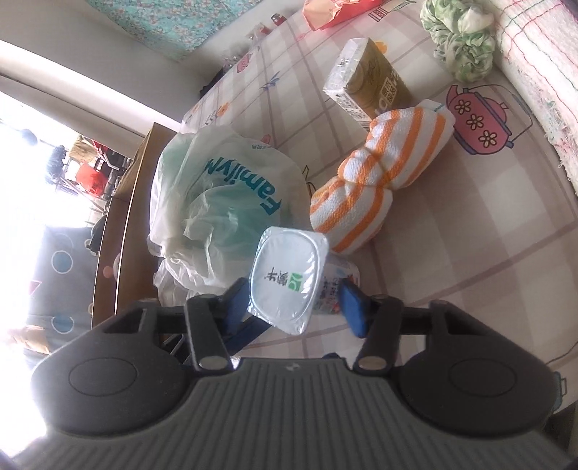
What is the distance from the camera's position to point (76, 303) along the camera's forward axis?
170.2cm

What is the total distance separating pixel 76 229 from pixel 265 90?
8.084ft

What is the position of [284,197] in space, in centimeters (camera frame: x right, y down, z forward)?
(-0.8, -2.2, 24.1)

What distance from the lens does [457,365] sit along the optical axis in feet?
0.166

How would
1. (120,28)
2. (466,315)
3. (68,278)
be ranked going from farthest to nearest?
(68,278) > (120,28) > (466,315)

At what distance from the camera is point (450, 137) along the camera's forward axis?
0.171 m

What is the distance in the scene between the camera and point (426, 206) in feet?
0.570

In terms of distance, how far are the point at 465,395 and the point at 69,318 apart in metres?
2.602

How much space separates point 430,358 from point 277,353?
0.195m

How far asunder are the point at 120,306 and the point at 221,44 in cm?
192.8

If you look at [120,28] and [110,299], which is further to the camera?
[120,28]

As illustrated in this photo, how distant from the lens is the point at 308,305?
125 mm

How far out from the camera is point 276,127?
0.338 m

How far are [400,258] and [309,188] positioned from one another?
118 mm

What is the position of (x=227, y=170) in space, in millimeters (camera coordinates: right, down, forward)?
(-61, -47, 242)

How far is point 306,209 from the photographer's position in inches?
9.83

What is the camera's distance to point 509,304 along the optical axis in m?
0.116

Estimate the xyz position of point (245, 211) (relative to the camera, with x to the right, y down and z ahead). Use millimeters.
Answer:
(-39, -9, 221)

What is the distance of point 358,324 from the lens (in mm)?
92

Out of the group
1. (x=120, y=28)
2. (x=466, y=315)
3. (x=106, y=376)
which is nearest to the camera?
(x=106, y=376)

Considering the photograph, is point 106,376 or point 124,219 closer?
point 106,376

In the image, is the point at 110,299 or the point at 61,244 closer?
the point at 110,299

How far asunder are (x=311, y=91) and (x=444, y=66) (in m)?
0.171
